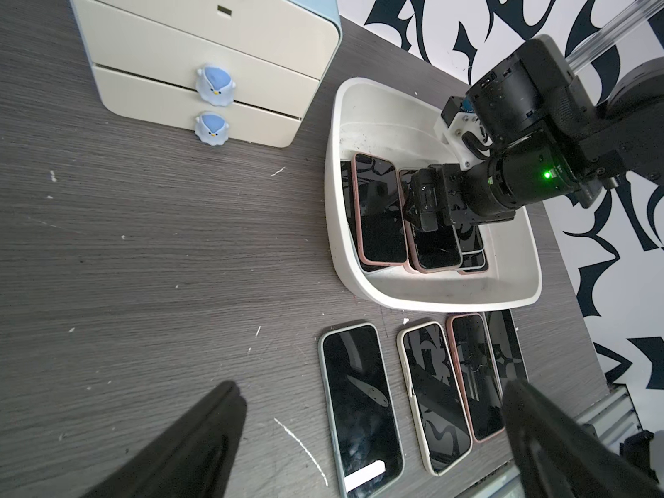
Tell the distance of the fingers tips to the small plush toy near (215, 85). 25.4 cm
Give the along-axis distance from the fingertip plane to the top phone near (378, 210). 28.9 cm
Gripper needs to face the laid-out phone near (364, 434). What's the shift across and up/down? left by 0.2 cm / down by 21.0 cm
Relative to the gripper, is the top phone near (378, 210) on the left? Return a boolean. false
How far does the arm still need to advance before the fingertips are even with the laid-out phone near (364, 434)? 11.0 cm
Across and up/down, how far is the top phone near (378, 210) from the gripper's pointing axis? right by 1.6 cm / down by 4.7 cm
